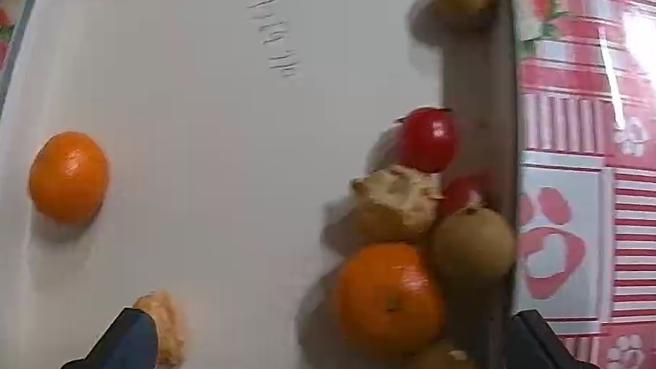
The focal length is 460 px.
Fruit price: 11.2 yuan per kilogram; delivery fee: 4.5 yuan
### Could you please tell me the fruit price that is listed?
11.2 yuan per kilogram

### Give the depth of the thing seen at column 395, row 202 relative to the camera. No need to be exact.
I'd say 15 centimetres.

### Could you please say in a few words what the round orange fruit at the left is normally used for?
Eating as a fruit

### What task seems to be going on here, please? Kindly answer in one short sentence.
A gripper seems to be picking up or sorting small food items in a shallow white box.

### Estimate the distance between the camera and the orange seen at column 68, row 177. No need to be exact.
Depth: 16 centimetres.

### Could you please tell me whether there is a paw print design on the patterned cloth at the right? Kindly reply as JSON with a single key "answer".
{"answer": "yes"}

### What's the minimum gripper opening that fits around the thing seen at column 395, row 202? No need to be exact.
About 3 centimetres across.

